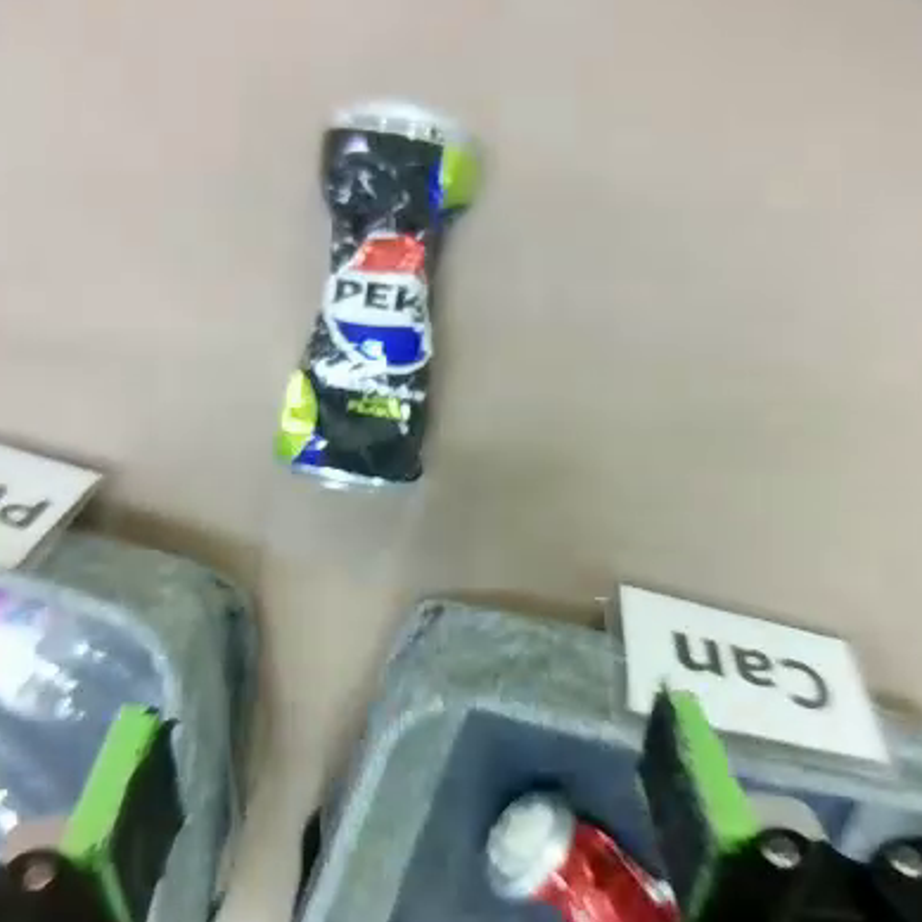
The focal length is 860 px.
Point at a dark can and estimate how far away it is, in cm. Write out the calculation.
Location: (373, 302)
Opposite edges: (349, 487), (409, 103)
Size in the image = sqrt((409 - 349)^2 + (487 - 103)^2) = 389 px
Actual size ≈ 13.0 cm
Depth = focal length * actual size / size in the image = 860 * 13.0 / 389 = 28.7 cm
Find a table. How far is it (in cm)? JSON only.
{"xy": [766, 264], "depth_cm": 30.6}
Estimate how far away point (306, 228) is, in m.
0.32
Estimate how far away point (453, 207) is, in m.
0.29
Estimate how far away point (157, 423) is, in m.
0.34
